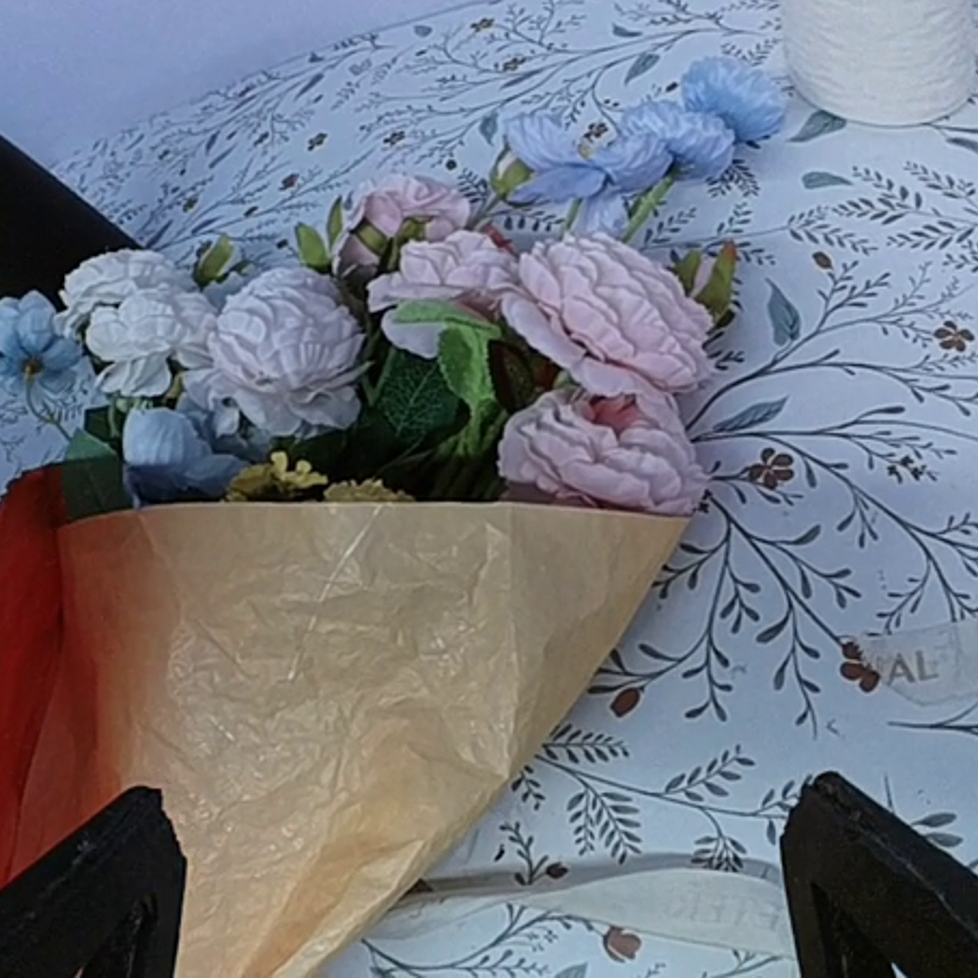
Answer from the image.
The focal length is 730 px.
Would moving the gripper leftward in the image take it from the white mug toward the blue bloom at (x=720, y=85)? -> yes
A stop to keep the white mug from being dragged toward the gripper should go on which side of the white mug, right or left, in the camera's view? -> left
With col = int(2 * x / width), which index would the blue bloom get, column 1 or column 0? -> column 1
